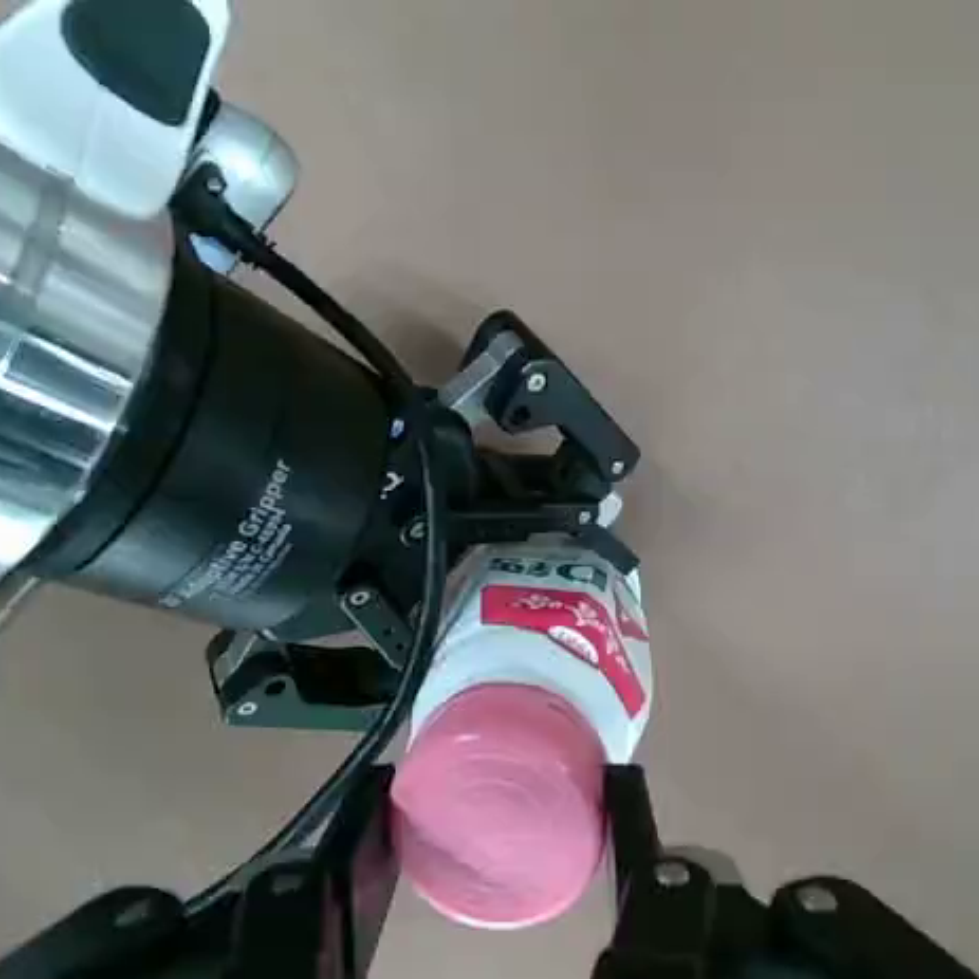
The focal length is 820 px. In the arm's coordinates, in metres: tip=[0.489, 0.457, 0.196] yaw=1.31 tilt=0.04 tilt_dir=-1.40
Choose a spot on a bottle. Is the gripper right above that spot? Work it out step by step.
Bottle: pixel (536, 696)
Going straight down, the gripper lands at: (505, 797)
Offset right in the picture ≈ 0.006 m
Offset up in the picture ≈ 0.020 m
Picture right, in the arm's axes = (cos(yaw), sin(yaw)) = (cos(1.31), sin(1.31)) = (0.258, 0.966)
Picture up, in the arm's axes = (-sin(yaw), cos(yaw)) = (-0.966, 0.258)
Move = offset right * picture right + offset up * picture up = 0.006 * (0.258, 0.966) + 0.020 * (-0.966, 0.258) = (-0.018, 0.011) m
Goal = tip + move = (0.489, 0.457) + (-0.018, 0.011) = (0.471, 0.468) m
Distance to move = sqrt((-0.018)^2 + 0.011^2) = 0.021 m
Lined up (within 0.02 m)? 0.021 >= 0.02, so no
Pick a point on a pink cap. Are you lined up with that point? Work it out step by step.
Pink cap: pixel (497, 791)
Going straight down, the gripper lands at: (505, 797)
Offset right in the picture ≈ 0.001 m
Offset up in the picture ≈ 0.009 m
Picture right, in the arm's axes = (cos(yaw), sin(yaw)) = (cos(1.31), sin(1.31)) = (0.258, 0.966)
Picture up, in the arm's axes = (-sin(yaw), cos(yaw)) = (-0.966, 0.258)
Move = offset right * picture right + offset up * picture up = 0.001 * (0.258, 0.966) + 0.009 * (-0.966, 0.258) = (-0.008, 0.003) m
Goal = tip + move = (0.489, 0.457) + (-0.008, 0.003) = (0.481, 0.460) m
Distance to move = sqrt((-0.008)^2 + 0.003^2) = 0.009 m
Lined up (within 0.02 m)? 0.009 < 0.02, so yes
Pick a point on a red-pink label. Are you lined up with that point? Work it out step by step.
Red-pink label: pixel (574, 618)
Going straight down, the gripper lands at: (505, 797)
Offset right in the picture ≈ 0.012 m
Offset up in the picture ≈ 0.023 m
Picture right, in the arm's axes = (cos(yaw), sin(yaw)) = (cos(1.31), sin(1.31)) = (0.258, 0.966)
Picture up, in the arm's axes = (-sin(yaw), cos(yaw)) = (-0.966, 0.258)
Move = offset right * picture right + offset up * picture up = 0.012 * (0.258, 0.966) + 0.023 * (-0.966, 0.258) = (-0.019, 0.018) m
Goal = tip + move = (0.489, 0.457) + (-0.019, 0.018) = (0.470, 0.475) m
Distance to move = sqrt((-0.019)^2 + 0.018^2) = 0.026 m
Lined up (within 0.02 m)? 0.026 >= 0.02, so no
